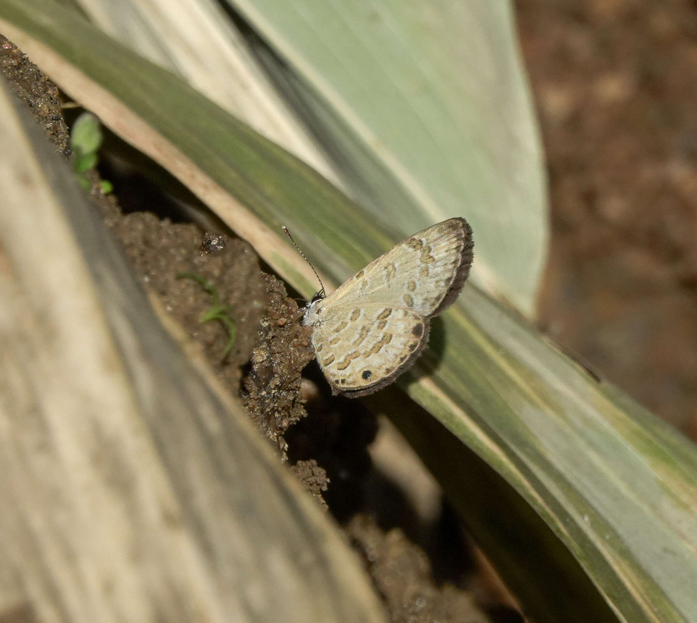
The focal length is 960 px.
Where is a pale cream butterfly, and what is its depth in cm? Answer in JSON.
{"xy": [388, 309], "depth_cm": 10.4}
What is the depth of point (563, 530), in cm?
8.4
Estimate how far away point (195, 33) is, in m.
0.11
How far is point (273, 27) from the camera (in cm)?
11.0
